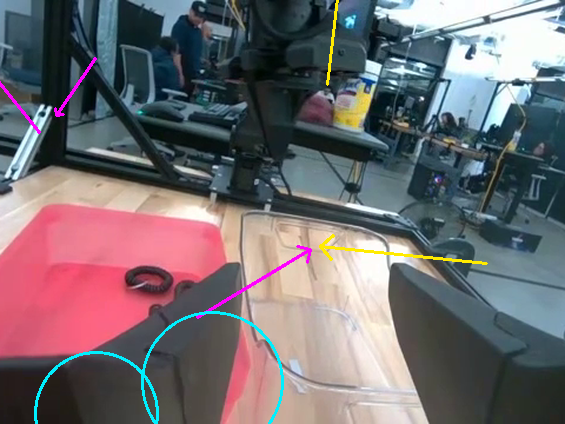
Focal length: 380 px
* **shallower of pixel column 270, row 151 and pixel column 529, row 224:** Pixel column 270, row 151.
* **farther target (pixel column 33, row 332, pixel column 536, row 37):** Pixel column 536, row 37.
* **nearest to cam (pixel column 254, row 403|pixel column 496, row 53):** Pixel column 254, row 403.
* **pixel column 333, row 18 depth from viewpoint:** 33.9 centimetres.
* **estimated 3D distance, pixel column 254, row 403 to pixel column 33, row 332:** 19.5 centimetres.
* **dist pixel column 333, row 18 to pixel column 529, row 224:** 538.5 centimetres.
